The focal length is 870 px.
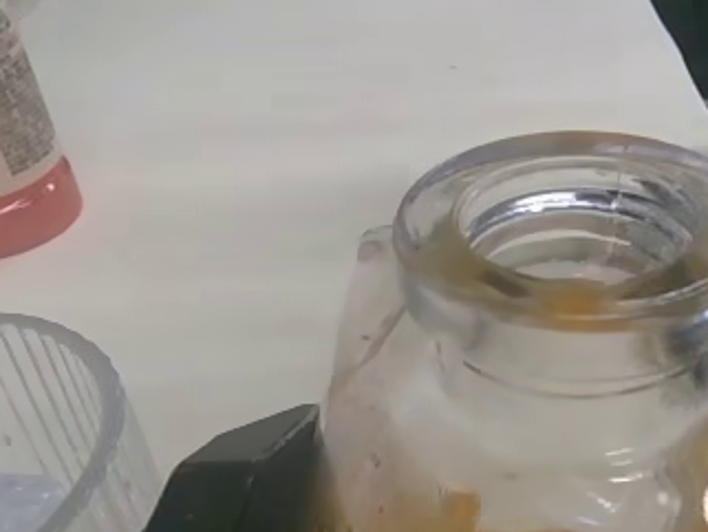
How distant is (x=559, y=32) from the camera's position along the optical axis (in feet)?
1.571

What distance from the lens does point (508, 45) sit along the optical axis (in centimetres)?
47.2

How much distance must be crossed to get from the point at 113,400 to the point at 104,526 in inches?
0.78

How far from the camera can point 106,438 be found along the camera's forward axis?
122 millimetres

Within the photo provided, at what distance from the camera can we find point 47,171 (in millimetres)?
352

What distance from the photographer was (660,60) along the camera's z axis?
433mm

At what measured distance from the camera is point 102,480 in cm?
11.5

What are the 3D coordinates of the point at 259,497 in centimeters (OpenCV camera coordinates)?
(-0.8, 1.9, 7.2)

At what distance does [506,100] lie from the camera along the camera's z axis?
1.367ft

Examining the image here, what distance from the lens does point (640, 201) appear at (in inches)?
3.66

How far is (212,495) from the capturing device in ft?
0.235

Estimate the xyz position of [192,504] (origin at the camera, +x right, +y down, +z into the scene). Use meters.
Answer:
(-0.013, 0.019, 0.071)

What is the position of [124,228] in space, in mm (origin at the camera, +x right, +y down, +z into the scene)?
(-88, -14, 357)
